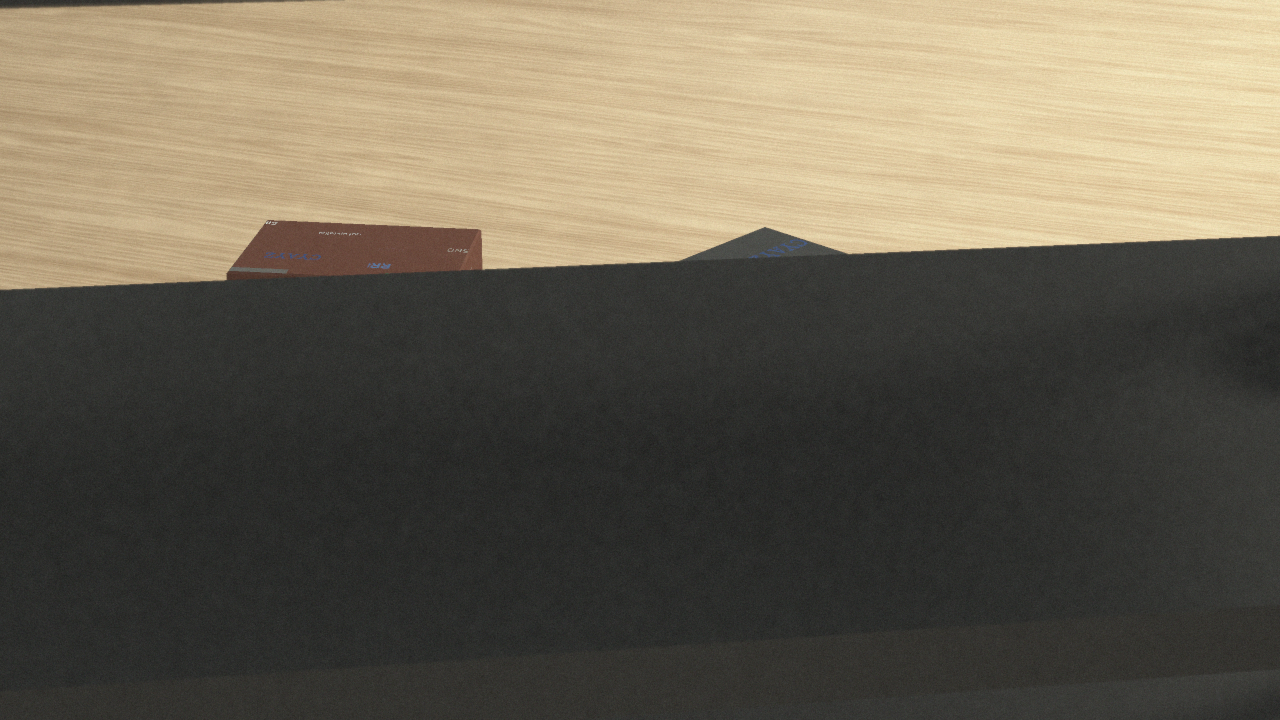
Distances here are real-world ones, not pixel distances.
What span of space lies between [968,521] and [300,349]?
0.165m

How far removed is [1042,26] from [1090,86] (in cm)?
13.5

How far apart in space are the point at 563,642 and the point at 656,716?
212 millimetres

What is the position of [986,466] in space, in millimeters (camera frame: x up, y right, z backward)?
(-22, 72, -410)

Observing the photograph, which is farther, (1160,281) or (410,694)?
(1160,281)

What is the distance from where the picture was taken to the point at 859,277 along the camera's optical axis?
505mm

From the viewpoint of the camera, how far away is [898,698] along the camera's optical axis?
1.845 feet

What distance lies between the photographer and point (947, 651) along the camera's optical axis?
356 mm

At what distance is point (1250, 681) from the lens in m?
0.572

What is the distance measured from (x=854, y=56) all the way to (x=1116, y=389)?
2.622ft

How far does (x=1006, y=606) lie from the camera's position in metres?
0.360

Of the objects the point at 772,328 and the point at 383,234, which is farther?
the point at 383,234

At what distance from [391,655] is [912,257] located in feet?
0.732

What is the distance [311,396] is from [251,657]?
105 millimetres

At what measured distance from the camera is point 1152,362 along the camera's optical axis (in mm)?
459

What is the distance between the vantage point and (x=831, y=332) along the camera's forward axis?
47.3cm

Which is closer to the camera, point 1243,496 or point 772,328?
point 1243,496

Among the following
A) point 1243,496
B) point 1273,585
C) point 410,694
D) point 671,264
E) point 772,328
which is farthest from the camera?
point 671,264

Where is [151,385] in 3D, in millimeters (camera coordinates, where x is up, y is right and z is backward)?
(-6, -110, -442)

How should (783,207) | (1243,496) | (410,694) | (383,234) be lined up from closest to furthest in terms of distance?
1. (410,694)
2. (1243,496)
3. (383,234)
4. (783,207)

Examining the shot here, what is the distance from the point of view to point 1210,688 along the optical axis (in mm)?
568

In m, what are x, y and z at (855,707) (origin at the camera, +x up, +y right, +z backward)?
(-0.099, 0.061, -0.558)

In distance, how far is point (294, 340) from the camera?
1.527 feet
